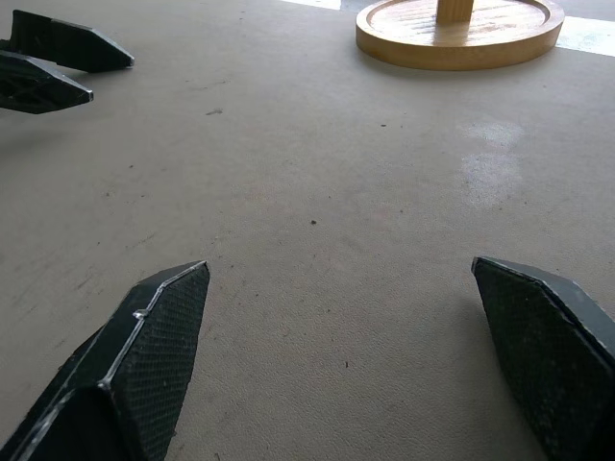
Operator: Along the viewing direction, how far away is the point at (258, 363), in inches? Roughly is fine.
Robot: ~4 inches
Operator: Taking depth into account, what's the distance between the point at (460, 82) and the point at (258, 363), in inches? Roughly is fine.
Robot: ~7 inches
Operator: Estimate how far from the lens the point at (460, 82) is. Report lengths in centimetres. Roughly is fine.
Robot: ~20 centimetres
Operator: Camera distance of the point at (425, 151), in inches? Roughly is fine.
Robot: ~6 inches
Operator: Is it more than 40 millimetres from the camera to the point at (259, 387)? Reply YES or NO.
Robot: YES
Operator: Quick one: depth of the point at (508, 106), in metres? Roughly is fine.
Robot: ~0.18 metres
